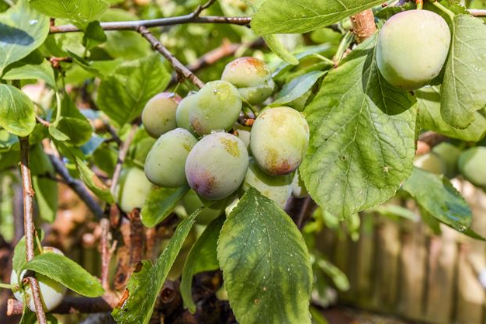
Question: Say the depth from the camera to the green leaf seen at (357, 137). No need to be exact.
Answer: Roughly 42 centimetres.

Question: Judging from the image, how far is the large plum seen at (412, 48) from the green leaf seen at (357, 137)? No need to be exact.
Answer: Around 6 centimetres.

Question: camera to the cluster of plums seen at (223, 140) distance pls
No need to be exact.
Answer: Somewhere near 40 centimetres.

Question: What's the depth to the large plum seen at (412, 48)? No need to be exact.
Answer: The camera is 38 centimetres from the large plum seen at (412, 48).

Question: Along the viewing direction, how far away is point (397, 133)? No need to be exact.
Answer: Roughly 41 centimetres.

